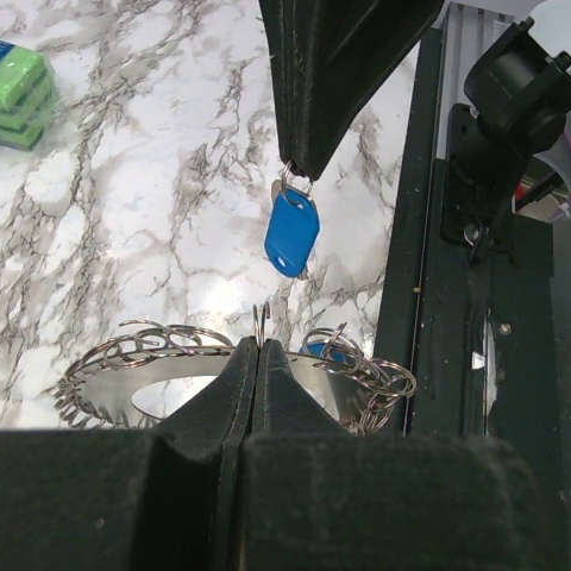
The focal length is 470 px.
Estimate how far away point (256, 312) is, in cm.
39.6
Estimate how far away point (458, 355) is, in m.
0.404
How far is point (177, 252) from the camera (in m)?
0.424
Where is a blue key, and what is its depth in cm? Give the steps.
Location: (295, 223)
Edges: (269, 224), (314, 242)
Apparent size = √((314 - 269)² + (242 - 224)²) = 48 px
Actual size ≈ 1.8 cm
Depth = focal length · actual size / apparent size = 470 · 1.8 / 48 = 17.6 cm
